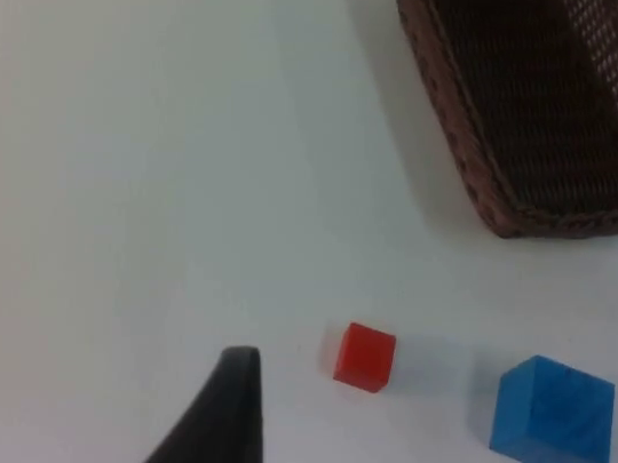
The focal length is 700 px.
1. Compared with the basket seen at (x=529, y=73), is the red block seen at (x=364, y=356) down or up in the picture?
down
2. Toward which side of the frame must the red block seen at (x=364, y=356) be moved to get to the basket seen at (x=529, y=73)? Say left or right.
right
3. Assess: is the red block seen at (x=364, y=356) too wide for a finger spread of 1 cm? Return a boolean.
true
